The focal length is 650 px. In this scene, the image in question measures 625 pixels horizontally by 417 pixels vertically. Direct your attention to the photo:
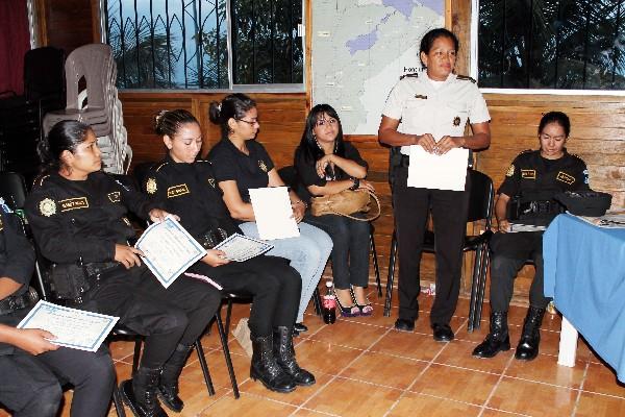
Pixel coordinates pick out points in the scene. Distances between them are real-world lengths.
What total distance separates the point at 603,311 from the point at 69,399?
2.28 meters

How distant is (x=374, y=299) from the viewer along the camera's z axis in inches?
166

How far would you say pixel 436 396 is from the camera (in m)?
2.87

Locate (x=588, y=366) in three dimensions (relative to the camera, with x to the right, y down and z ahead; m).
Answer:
(1.34, 0.77, 3.17)

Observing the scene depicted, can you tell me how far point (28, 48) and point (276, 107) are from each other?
8.34ft

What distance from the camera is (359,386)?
9.77 ft

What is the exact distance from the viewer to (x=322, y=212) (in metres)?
3.79

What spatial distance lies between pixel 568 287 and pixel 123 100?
3.82m

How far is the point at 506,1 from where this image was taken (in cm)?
393

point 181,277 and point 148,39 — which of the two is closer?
point 181,277

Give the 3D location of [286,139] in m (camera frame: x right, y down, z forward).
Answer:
(-0.18, -0.50, 4.66)

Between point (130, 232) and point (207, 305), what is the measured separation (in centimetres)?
44

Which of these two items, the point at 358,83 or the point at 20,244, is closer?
the point at 20,244

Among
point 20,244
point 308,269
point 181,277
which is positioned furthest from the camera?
point 308,269

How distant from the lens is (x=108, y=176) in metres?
2.77

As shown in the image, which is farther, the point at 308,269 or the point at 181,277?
the point at 308,269

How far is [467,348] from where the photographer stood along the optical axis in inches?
134

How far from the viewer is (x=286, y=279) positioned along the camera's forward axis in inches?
118

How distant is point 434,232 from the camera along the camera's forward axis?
11.5 feet

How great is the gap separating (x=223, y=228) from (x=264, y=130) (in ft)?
5.80

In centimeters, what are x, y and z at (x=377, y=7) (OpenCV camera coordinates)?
(42, -129, 420)

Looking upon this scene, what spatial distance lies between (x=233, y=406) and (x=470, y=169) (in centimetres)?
177

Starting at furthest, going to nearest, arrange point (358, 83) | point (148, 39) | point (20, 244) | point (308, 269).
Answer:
point (148, 39) → point (358, 83) → point (308, 269) → point (20, 244)
